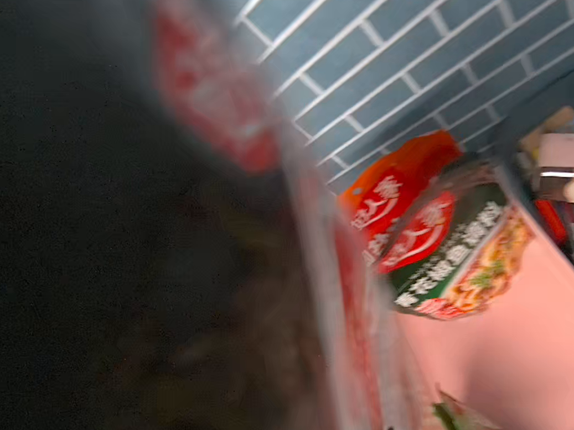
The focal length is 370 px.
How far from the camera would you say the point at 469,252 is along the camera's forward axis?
376 mm

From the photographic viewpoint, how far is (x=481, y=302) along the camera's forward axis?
1.469 ft

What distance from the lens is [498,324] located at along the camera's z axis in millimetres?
447

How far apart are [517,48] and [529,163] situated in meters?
0.146

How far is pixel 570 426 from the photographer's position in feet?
1.149

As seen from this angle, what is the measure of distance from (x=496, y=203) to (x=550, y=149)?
11.5 cm

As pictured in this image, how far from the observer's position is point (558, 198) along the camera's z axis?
39.9 centimetres

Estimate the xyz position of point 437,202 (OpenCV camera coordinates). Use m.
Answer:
(0.144, -0.012, 0.335)

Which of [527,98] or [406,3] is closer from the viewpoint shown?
[406,3]

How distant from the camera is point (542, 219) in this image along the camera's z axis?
1.378 feet

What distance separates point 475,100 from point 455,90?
1.46 inches

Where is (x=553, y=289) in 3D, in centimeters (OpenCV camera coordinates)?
(33.8, 8.9, 40.9)

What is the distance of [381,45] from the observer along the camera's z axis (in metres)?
0.435

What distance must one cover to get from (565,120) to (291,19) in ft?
1.244

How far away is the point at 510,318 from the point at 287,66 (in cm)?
41.1

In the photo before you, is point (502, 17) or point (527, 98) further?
point (527, 98)

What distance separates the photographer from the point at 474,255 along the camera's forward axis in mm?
380

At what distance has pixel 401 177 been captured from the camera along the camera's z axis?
36.4 centimetres

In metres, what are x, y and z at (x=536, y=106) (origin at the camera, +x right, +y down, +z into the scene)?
(0.347, -0.143, 0.463)

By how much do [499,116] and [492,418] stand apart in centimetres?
38.8
